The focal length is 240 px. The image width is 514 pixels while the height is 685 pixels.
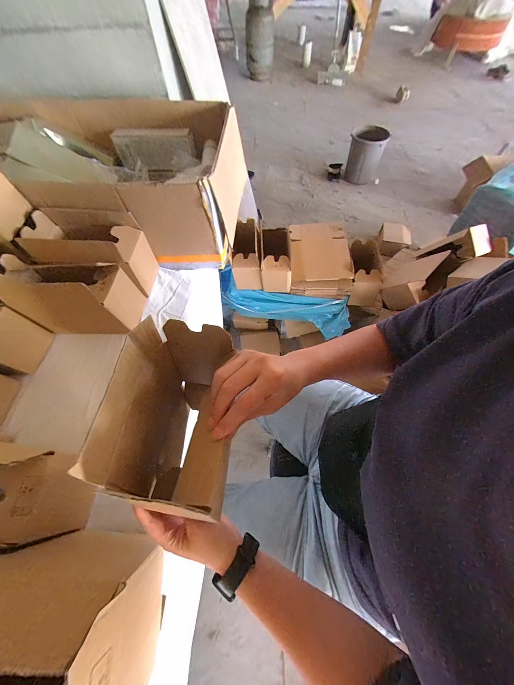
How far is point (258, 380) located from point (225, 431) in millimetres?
59

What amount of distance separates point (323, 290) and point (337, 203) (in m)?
1.279

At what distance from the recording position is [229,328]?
1256mm

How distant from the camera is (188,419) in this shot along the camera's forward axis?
399 millimetres

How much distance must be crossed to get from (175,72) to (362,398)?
1116 mm

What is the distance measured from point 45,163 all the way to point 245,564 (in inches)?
32.09

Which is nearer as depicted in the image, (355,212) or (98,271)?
(98,271)

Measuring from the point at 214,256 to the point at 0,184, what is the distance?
38.4cm

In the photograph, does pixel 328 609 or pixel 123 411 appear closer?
pixel 123 411

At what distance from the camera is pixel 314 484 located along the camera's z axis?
18.16 inches

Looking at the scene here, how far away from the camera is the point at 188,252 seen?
22.43 inches

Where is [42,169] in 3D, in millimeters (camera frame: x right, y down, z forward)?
(-460, -370, 520)

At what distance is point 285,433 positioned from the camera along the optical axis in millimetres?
554

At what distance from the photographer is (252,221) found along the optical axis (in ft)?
2.576

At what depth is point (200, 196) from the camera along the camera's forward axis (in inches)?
17.37

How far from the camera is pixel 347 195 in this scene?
5.841 ft

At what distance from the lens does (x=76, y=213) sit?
0.465 m

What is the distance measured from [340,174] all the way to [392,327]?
215.7 centimetres

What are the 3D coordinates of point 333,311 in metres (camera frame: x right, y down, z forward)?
(0.278, -0.114, 0.882)

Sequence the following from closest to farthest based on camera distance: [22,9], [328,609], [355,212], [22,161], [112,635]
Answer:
[112,635] → [328,609] → [22,161] → [22,9] → [355,212]

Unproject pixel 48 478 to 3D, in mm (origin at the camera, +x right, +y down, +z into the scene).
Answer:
(-267, 174, 311)

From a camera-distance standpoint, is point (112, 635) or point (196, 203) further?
point (196, 203)

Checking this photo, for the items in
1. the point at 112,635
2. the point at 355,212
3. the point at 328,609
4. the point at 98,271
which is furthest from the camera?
the point at 355,212
